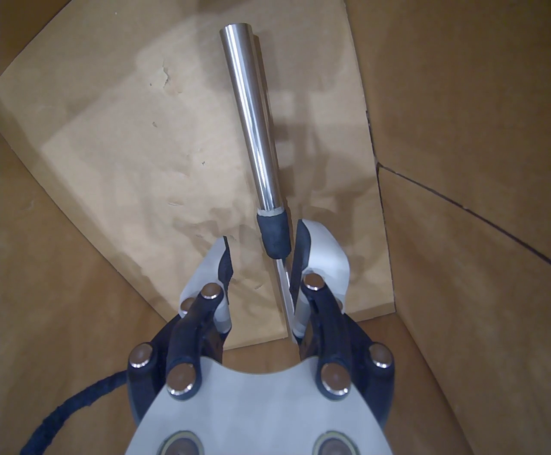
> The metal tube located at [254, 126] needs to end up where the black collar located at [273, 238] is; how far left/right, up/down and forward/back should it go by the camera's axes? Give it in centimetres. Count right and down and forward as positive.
[+1.0, +6.2, +2.9]
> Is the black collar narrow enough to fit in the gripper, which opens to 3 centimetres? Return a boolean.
true
